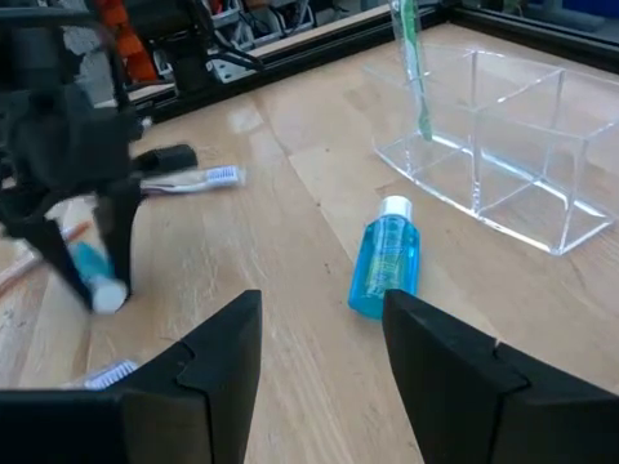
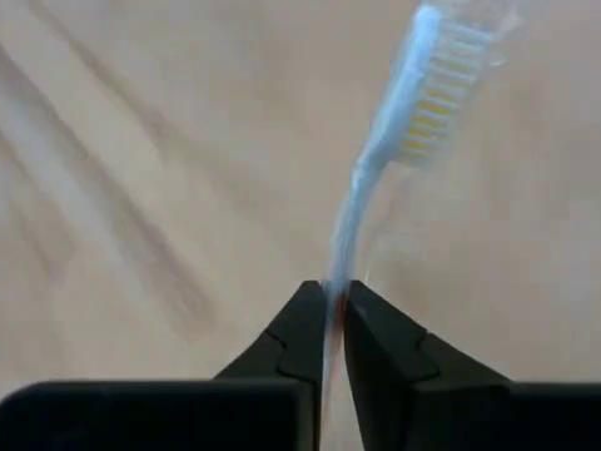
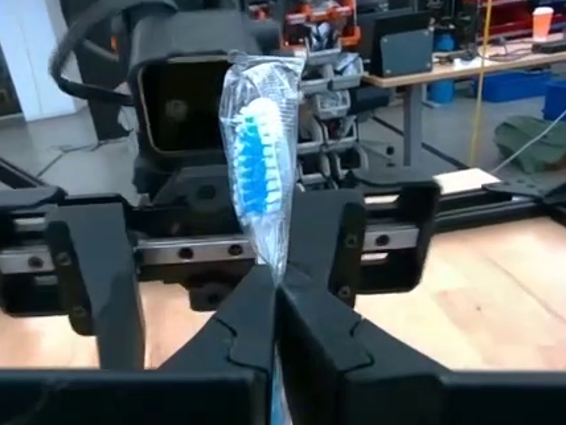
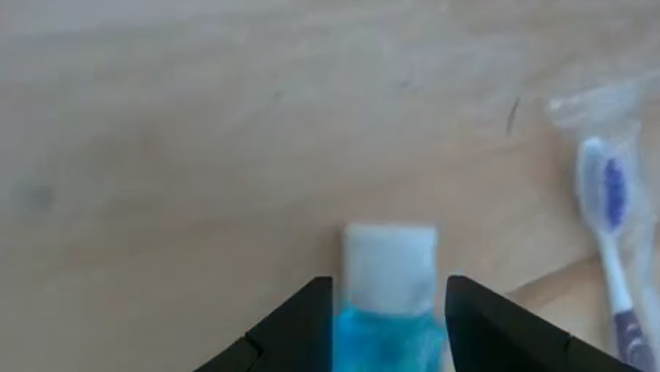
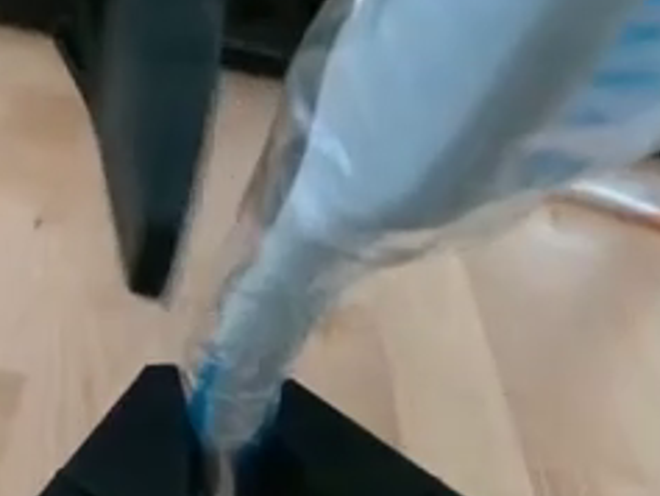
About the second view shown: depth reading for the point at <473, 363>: 6 centimetres
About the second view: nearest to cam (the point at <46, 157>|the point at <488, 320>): The point at <488, 320>
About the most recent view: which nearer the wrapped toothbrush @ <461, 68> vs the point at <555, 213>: The wrapped toothbrush @ <461, 68>
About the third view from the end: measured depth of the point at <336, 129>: 216 centimetres
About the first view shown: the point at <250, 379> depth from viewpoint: 9 centimetres
